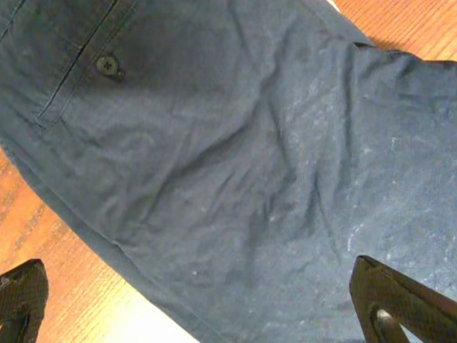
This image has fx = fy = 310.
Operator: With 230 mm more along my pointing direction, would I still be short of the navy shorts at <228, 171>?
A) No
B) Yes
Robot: A)
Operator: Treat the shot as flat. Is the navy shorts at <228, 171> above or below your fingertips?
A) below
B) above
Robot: B)
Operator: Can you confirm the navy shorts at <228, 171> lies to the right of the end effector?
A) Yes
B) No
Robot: A)
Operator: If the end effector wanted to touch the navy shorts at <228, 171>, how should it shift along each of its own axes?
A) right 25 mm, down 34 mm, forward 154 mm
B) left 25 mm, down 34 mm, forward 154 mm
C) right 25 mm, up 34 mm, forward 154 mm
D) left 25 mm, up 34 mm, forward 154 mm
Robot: A)
